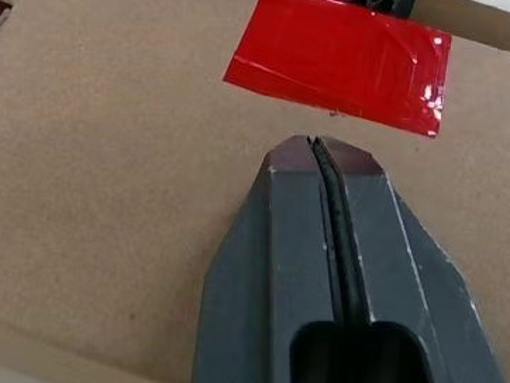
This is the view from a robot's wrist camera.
the way the box at [38, 217] has to move sideways to be horizontally centred in the shot: right.
The answer for where the red tape is vertically in the image relative to the box at [38, 217] is up.
With respect to the red tape, the box at [38, 217] is positioned to the left in the frame.
